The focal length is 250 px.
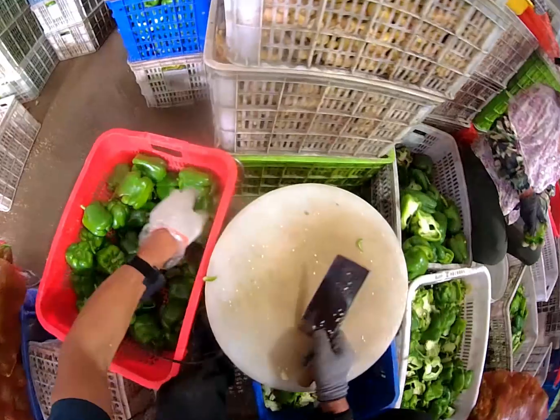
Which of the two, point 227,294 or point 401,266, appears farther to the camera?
point 401,266

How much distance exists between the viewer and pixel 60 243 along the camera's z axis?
0.459m

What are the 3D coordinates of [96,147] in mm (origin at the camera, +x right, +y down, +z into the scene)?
(-506, -177, 549)

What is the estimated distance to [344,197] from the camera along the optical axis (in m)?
0.594

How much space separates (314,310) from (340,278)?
0.082 meters

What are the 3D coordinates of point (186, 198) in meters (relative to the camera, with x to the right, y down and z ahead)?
(-0.176, -0.021, 0.451)

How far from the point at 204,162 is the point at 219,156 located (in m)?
0.064

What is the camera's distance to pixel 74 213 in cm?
51.1

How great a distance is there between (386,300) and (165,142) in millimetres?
673

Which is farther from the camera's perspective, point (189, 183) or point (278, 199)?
point (189, 183)

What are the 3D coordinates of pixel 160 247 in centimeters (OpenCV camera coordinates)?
(-20.6, 6.7, 39.9)

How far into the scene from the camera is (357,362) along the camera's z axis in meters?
0.475

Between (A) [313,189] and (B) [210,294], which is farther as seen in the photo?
(A) [313,189]

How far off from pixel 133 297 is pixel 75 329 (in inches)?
4.23

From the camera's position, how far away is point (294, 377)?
0.432 meters

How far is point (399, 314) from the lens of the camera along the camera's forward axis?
0.527 m

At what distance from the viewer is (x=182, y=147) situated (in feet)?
1.954

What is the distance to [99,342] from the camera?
22.9 centimetres

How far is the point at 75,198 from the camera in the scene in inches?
19.90

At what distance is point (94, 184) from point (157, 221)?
37.1 cm

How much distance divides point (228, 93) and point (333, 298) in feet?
1.394
